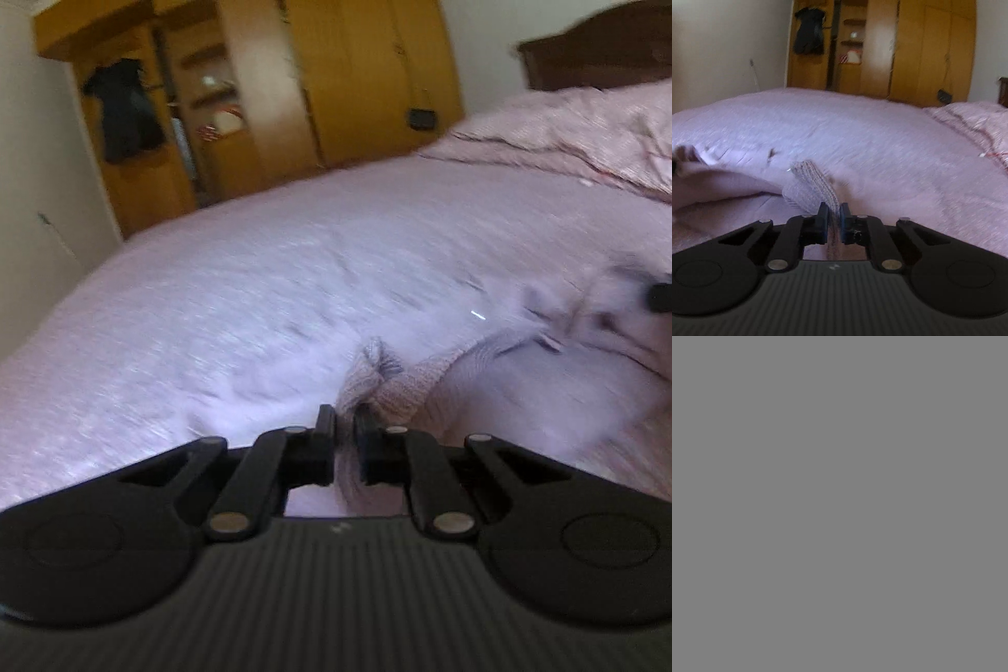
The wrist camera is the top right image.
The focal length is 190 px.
What's the camera depth reading for the hanging dark garment near <809, 31>, in m? 2.56
Depth-wise, the yellow wooden wardrobe near <926, 49> or the pink floral bedspread near <861, 134>: which comes first? pink floral bedspread
How far is it from the yellow wooden wardrobe near <926, 49> over to the pink floral bedspread near <861, 134>, in m? 2.54
